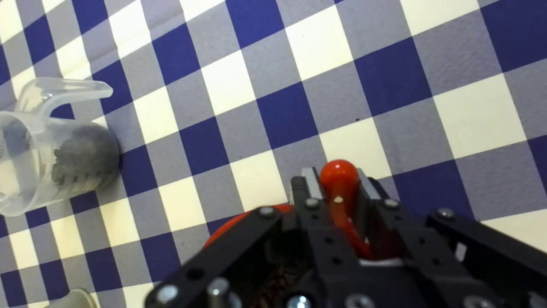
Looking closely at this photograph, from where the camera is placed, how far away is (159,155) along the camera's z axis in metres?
0.29

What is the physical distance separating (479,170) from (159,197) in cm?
26.2

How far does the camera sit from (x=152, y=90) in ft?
0.96

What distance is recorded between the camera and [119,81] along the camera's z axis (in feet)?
1.01

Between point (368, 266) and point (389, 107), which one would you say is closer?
point (368, 266)

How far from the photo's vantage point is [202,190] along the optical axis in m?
0.28

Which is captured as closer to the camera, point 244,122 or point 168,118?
point 244,122

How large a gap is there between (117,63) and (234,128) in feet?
0.47

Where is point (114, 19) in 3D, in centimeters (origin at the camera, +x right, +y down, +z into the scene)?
(-15.3, -13.0, 30.4)

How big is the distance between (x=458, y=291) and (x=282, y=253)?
6.1 centimetres

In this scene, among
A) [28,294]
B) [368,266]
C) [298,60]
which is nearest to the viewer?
[368,266]

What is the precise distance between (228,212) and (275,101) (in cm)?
10.4

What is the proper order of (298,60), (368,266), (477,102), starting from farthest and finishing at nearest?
(298,60) > (477,102) > (368,266)

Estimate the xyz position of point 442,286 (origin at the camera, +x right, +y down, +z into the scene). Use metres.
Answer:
(0.042, 0.033, 0.078)

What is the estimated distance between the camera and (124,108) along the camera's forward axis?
30.7 centimetres

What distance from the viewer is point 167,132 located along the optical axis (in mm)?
290

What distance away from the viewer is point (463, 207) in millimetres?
207

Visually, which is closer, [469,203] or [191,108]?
[469,203]

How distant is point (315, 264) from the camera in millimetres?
90

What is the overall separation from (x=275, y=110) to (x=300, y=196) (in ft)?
0.40

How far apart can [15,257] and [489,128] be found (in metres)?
0.52

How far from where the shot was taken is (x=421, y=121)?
21.3 centimetres

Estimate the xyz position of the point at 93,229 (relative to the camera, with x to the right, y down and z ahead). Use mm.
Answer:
(-192, 81, 336)
